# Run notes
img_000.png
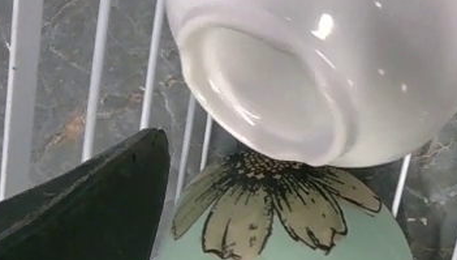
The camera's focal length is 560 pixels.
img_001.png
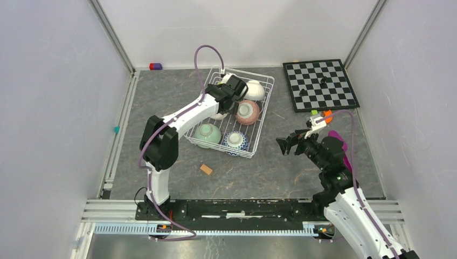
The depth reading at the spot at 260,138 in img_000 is 0.181 metres.
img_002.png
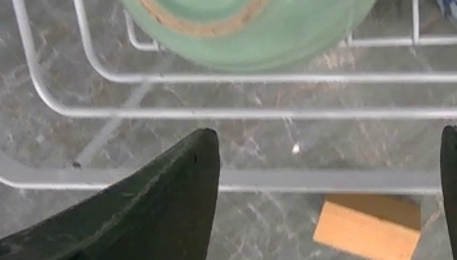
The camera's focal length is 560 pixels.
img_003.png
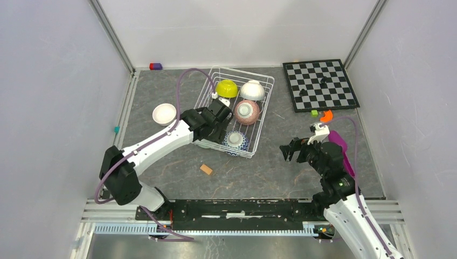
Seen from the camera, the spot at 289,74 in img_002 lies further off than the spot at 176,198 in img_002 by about 0.167 metres.
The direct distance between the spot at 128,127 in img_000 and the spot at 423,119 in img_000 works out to 0.196 metres.
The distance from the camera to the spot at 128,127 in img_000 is 0.316 metres.
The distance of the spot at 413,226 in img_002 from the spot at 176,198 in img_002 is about 0.190 metres.
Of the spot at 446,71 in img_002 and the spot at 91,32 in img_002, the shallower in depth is the spot at 446,71 in img_002.
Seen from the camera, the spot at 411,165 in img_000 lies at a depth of 0.252 metres.
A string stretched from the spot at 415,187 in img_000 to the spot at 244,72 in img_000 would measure 0.130 metres.
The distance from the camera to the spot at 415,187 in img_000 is 0.254 metres.
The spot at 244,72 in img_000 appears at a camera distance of 0.163 metres.
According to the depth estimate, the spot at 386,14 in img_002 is 0.254 metres from the camera.
